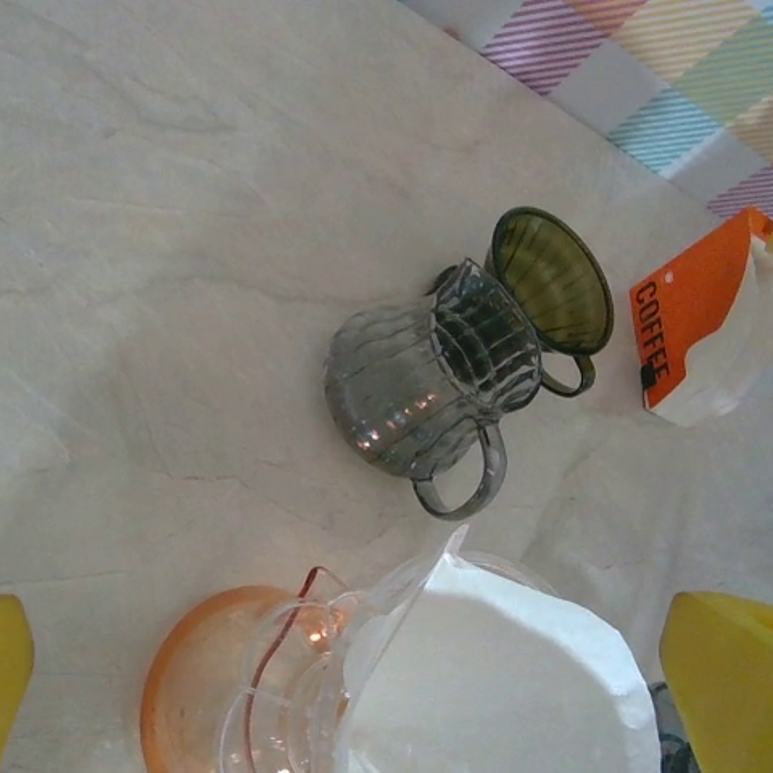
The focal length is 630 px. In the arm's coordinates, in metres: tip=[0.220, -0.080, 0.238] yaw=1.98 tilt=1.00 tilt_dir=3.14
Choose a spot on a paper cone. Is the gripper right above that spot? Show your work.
Paper cone: pixel (511, 678)
Where the gripper would land: (67, 661)
Offset right in the image ≈ 0.103 m
Offset up in the image ≈ -0.008 m
Image right, in the arm's axes = (cos(yaw), sin(yaw)) = (cos(1.98), sin(1.98)) = (-0.398, 0.917)
Image up, in the arm's axes = (-sin(yaw), cos(yaw)) = (-0.917, -0.398)
Move = offset right × image right + offset up × image up = 0.103 × (-0.398, 0.917) + (-0.008) × (-0.917, -0.398) = (-0.034, 0.098) m
New position = tip + move = (0.220, -0.080) + (-0.034, 0.098) = (0.186, 0.018) m
Length of the move = √((-0.034)² + 0.098²) = 0.104 m
Lined up (within 0.02 m)? 0.104 ≥ 0.02, so no
